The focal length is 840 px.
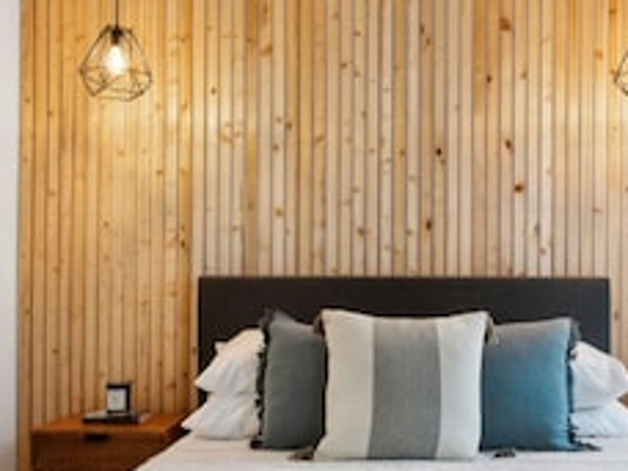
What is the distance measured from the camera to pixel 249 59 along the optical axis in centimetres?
341

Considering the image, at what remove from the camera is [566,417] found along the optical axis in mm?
2426

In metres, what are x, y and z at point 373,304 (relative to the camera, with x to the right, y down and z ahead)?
(0.23, 0.27, 3.17)

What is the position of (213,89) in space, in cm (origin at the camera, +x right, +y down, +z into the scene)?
(-38, -56, 342)

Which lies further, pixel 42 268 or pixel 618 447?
pixel 42 268

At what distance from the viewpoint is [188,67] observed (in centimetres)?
344

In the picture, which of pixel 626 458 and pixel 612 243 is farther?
pixel 612 243

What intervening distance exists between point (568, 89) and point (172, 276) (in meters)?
1.72

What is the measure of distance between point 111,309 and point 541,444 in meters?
1.80

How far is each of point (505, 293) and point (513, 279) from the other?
0.06 m

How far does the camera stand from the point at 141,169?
11.2 feet

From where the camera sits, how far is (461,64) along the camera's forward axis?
3321 millimetres

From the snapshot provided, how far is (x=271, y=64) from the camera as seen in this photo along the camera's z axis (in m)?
3.40

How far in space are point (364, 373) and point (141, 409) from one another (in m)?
1.28

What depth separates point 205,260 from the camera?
11.0 ft

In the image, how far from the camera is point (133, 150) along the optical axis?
343cm

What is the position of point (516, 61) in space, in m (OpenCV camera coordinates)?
(0.81, -0.67, 3.30)

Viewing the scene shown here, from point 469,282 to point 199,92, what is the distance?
1.30 meters

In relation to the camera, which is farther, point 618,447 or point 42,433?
point 42,433

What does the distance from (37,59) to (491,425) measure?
2301 mm

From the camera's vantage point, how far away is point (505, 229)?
3.25m
